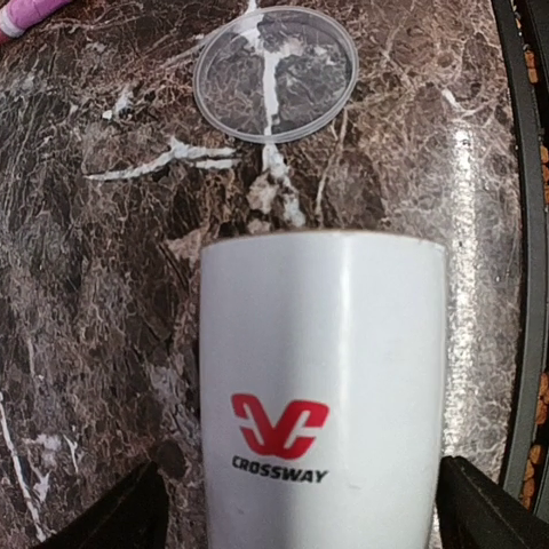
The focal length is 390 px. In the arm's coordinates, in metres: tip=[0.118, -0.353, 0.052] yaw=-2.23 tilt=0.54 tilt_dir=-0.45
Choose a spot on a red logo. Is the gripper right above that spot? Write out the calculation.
Red logo: pixel (276, 435)
Where the gripper would land: (302, 484)
Offset right in the image ≈ -0.002 m
Offset up in the image ≈ 0.022 m
Image right, in the arm's axes = (cos(yaw), sin(yaw)) = (cos(-2.23), sin(-2.23)) = (-0.612, -0.790)
Image up, in the arm's axes = (-sin(yaw), cos(yaw)) = (0.790, -0.612)
Move = offset right * image right + offset up * image up = -0.002 * (-0.612, -0.790) + 0.022 * (0.790, -0.612) = (0.019, -0.012) m
Goal = tip + move = (0.118, -0.353) + (0.019, -0.012) = (0.137, -0.365) m
Length of the move = sqrt(0.019^2 + (-0.012)^2) = 0.022 m
Lined up (within 0.02 m)? 0.022 >= 0.02, so no
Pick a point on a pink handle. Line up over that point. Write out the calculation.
Pink handle: pixel (24, 14)
Where the gripper would land: (302, 484)
Offset right in the image ≈ -0.163 m
Offset up in the image ≈ 0.218 m
Image right, in the arm's axes = (cos(yaw), sin(yaw)) = (cos(-2.23), sin(-2.23)) = (-0.612, -0.790)
Image up, in the arm's axes = (-sin(yaw), cos(yaw)) = (0.790, -0.612)
Move = offset right * image right + offset up * image up = -0.163 * (-0.612, -0.790) + 0.218 * (0.790, -0.612) = (0.272, -0.005) m
Goal = tip + move = (0.118, -0.353) + (0.272, -0.005) = (0.390, -0.358) m
Length of the move = sqrt(0.272^2 + (-0.005)^2) = 0.272 m
Lined up before the move (within 0.02 m)? 0.272 >= 0.02, so no
